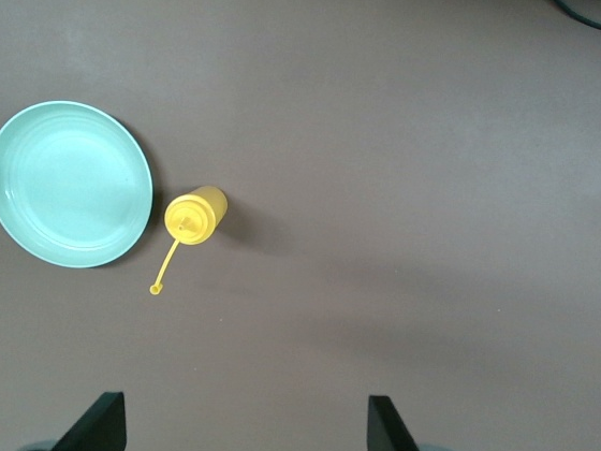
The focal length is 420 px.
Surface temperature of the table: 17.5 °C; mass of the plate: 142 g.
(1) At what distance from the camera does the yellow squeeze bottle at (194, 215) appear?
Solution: Around 0.385 metres
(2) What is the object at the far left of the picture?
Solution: A turquoise round plate.
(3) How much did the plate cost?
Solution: Can't tell from the photo.
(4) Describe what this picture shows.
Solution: A turquoise plate and a yellow squeeze bottle with an attached cap sit on a plain grey-brown surface, with two dark gripper fingers at the bottom edge and a bit of dark cable at the top right.
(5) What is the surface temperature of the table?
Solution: The table's surface temperature is 17.5 °C.
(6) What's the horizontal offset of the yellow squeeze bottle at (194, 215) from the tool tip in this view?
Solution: Left by 0.064 metres
